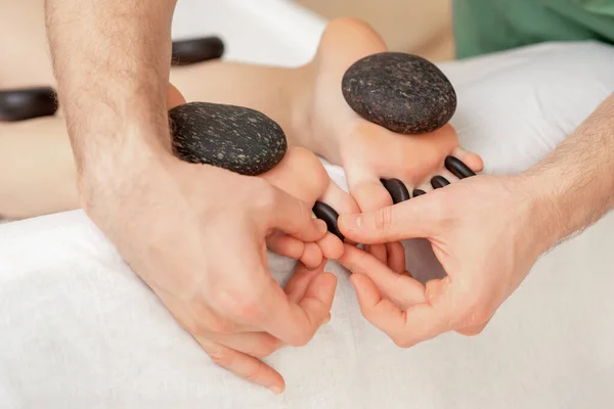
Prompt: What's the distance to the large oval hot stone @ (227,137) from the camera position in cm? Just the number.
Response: 77.3

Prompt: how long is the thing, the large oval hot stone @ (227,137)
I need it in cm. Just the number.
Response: 9.0

